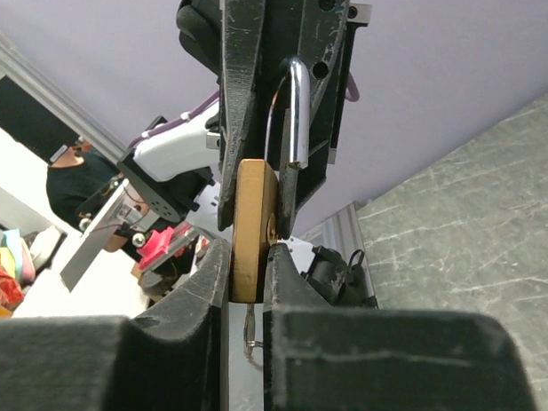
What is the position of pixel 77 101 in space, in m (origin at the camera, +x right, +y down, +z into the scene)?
(-0.398, -0.211, 0.771)

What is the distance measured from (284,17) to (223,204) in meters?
0.103

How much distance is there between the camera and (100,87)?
2.468ft

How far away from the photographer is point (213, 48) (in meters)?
0.290

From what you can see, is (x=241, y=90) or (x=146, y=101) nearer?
(x=241, y=90)

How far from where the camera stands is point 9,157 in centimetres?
297.8

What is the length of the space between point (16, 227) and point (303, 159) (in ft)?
11.411

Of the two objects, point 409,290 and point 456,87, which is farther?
point 456,87

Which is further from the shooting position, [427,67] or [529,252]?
[427,67]

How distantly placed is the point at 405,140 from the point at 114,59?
1.952ft

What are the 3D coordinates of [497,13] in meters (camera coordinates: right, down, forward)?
(0.384, -0.329, 0.654)

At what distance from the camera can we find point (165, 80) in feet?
2.428

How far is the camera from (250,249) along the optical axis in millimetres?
133

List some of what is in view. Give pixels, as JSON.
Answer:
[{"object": "thin key", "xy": [249, 325]}]

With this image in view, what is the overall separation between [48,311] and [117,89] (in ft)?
7.734

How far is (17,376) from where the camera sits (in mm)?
30

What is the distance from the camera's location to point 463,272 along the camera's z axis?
0.579m

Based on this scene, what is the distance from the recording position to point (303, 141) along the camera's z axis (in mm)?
160
